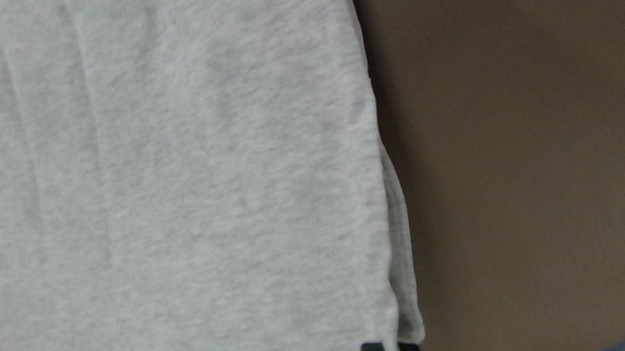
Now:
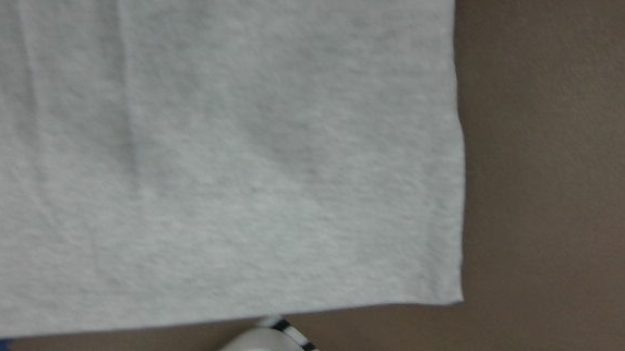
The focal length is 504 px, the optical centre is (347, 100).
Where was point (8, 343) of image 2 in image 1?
out of view
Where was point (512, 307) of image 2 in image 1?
out of view
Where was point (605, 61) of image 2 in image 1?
out of view
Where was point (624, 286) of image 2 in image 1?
out of view
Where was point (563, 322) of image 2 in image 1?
out of view
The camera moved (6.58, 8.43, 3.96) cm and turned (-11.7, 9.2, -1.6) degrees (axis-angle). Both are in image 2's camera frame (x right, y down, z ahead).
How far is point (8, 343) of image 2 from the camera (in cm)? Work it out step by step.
Same point in image 1: out of view, so can't triangulate
Depth by eye ≈ 26.4 cm
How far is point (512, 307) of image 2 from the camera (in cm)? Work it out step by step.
Same point in image 1: out of view, so can't triangulate
Depth by eye ≈ 26.6 cm
